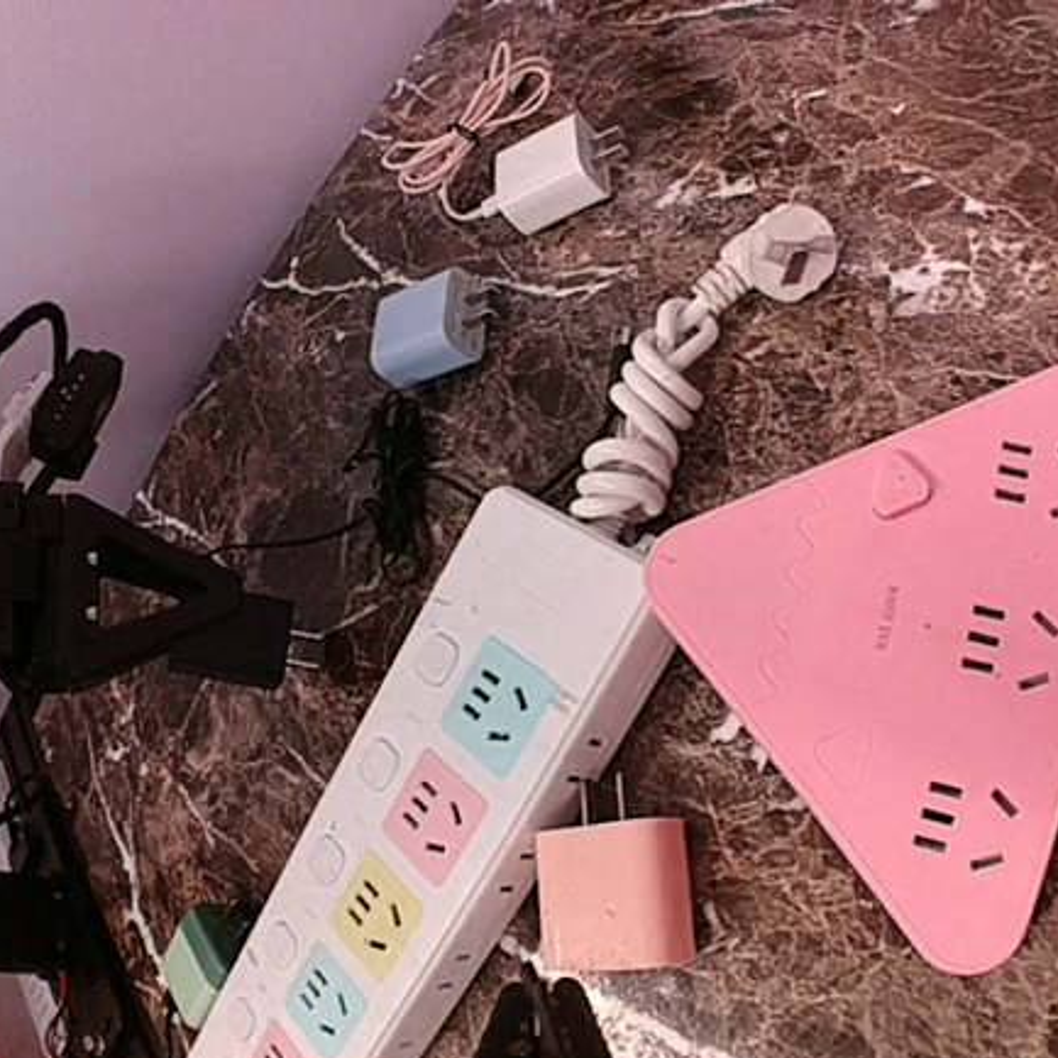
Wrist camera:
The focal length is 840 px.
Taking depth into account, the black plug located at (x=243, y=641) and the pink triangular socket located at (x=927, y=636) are 25.2 centimetres apart.
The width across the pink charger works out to 4.3 centimetres.
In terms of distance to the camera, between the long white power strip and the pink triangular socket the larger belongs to the long white power strip.
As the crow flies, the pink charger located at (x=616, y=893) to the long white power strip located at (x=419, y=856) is 7.0 centimetres.
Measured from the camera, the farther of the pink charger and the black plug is the black plug.
